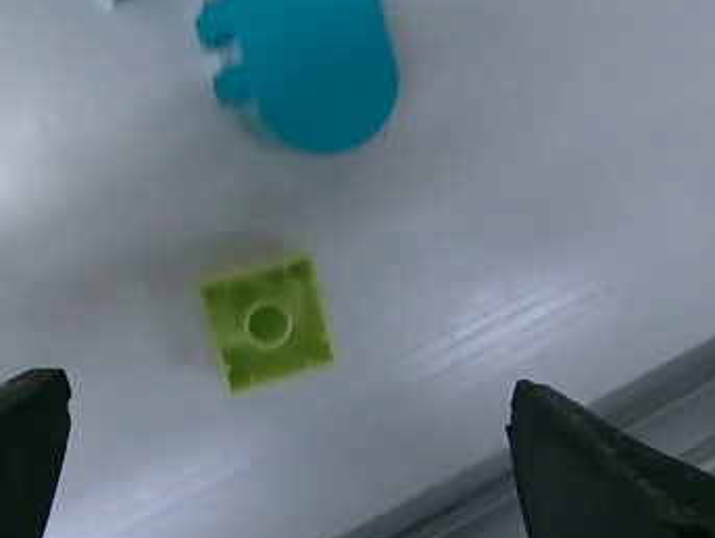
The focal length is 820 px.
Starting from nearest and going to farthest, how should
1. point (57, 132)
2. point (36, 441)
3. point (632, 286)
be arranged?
point (36, 441), point (57, 132), point (632, 286)

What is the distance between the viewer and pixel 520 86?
254 mm

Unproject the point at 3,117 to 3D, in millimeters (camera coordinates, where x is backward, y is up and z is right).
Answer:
(-210, 39, -92)

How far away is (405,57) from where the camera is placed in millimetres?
242

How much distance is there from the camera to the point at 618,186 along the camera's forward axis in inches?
10.59

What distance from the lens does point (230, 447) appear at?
9.42 inches

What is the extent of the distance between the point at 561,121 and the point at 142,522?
0.176m

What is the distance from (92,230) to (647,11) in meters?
0.183

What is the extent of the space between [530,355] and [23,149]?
0.165m

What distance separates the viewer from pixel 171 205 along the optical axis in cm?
22.6

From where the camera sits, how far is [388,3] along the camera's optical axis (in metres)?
0.238

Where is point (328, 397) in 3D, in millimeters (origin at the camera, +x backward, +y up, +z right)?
(-247, -39, -9)

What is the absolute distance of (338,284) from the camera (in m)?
0.244

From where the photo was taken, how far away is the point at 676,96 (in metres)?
0.272

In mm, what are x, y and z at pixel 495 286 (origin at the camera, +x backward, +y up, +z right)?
(-260, -6, 43)

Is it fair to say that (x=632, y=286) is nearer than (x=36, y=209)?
No

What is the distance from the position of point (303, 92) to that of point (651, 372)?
160 mm

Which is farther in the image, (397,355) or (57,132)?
(397,355)

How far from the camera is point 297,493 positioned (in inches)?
9.74

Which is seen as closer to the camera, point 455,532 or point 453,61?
point 453,61

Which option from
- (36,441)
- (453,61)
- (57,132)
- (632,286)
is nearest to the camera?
(36,441)

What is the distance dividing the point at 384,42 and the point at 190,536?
151 mm

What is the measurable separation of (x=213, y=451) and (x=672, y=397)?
0.554 feet
